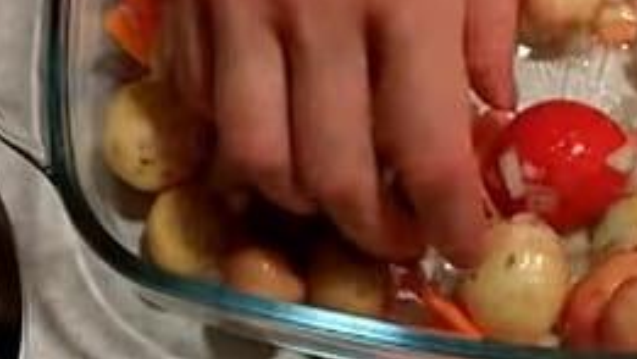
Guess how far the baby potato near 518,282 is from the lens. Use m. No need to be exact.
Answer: 0.91 m.
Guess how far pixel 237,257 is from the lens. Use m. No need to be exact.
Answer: 0.92 m.
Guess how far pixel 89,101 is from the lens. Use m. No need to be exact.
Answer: 0.97 m.
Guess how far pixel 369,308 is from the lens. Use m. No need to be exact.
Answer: 0.92 m.
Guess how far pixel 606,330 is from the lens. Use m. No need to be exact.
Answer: 0.91 m.
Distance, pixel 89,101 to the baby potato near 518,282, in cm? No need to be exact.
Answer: 16 cm.
